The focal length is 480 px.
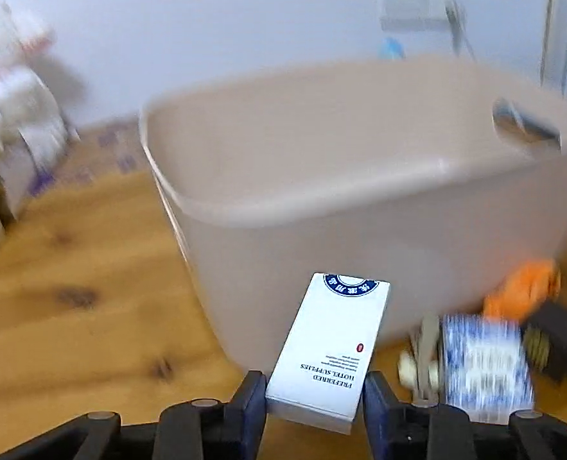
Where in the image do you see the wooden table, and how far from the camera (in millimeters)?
(59,310), 331 millimeters

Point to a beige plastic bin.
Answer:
[379,182]

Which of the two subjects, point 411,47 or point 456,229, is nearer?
point 456,229

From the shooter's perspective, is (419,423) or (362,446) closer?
(419,423)

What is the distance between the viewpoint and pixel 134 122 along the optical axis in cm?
65.4

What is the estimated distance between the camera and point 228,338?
9.80 inches

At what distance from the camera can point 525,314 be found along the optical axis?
256 millimetres

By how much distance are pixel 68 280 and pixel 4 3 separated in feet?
1.281

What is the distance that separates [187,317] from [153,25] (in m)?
0.483

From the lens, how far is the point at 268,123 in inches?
15.19

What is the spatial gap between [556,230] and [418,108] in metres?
0.193

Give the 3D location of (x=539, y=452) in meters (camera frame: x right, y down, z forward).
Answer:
(0.046, 0.040, 0.071)

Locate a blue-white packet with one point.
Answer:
[485, 368]

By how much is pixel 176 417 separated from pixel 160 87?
2.149 feet

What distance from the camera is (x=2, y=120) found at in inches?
18.73

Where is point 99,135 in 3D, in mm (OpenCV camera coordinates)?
(-258, -135, 631)

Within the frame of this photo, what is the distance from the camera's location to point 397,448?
0.312 ft

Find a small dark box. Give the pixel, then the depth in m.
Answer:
(562,339), 0.231 m

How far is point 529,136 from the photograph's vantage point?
36.2 cm

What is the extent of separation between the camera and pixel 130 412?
0.252 m
